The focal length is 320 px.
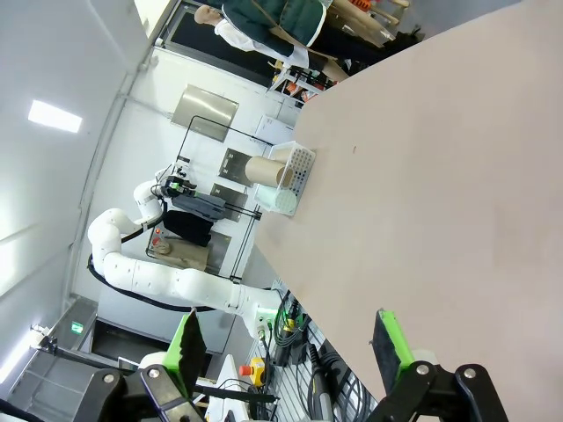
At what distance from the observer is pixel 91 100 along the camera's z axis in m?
2.870

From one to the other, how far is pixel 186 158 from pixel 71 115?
1776 mm

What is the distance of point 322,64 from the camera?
236.9 cm

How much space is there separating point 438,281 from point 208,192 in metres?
4.128

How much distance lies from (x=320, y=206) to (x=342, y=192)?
0.097 m

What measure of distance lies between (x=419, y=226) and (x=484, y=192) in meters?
0.113

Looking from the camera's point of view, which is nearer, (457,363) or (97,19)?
(457,363)

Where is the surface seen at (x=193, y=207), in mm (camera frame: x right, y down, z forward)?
(-1169, -215, 4114)

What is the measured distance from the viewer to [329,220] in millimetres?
686

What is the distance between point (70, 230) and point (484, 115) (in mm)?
4383

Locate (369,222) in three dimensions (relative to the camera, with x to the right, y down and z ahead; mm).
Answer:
(151, -1, 540)

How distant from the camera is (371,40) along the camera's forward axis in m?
2.229

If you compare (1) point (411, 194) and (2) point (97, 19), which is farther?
(2) point (97, 19)

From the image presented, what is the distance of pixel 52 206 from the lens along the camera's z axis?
2.811 meters

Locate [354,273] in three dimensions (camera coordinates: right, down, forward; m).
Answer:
(0.124, 0.085, 0.527)

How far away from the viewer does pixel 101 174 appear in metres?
3.883

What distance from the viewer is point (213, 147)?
4210 mm

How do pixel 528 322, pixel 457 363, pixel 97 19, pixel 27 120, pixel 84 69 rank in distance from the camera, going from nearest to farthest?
pixel 528 322 → pixel 457 363 → pixel 27 120 → pixel 97 19 → pixel 84 69

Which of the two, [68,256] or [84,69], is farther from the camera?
[68,256]

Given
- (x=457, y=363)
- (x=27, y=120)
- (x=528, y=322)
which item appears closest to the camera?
(x=528, y=322)

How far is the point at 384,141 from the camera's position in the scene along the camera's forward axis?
1.855 ft

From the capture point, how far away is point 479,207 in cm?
32.2

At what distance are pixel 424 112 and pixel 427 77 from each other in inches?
3.04
